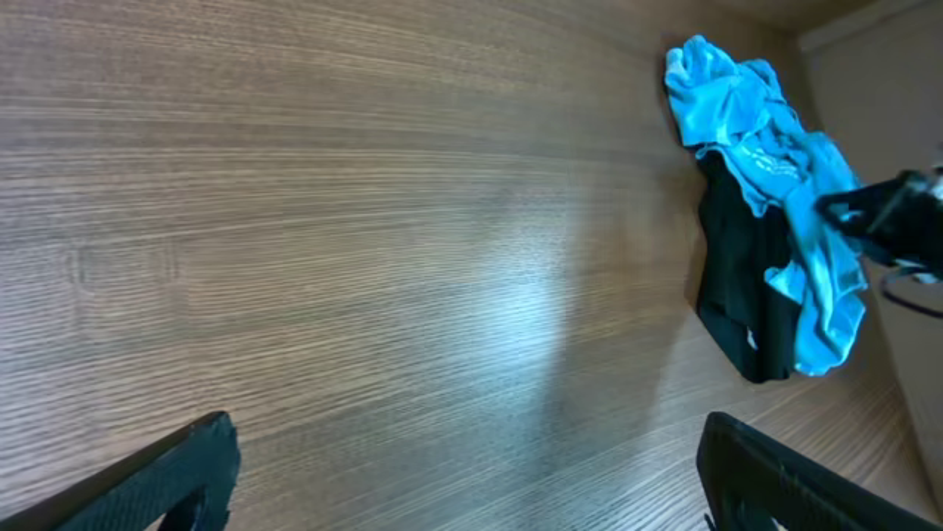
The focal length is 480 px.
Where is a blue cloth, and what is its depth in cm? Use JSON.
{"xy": [738, 120], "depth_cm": 51.0}
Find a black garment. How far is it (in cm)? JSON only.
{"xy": [744, 309], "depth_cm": 48.4}
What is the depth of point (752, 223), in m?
0.514
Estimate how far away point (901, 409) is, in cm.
69.3
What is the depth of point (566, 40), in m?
0.439
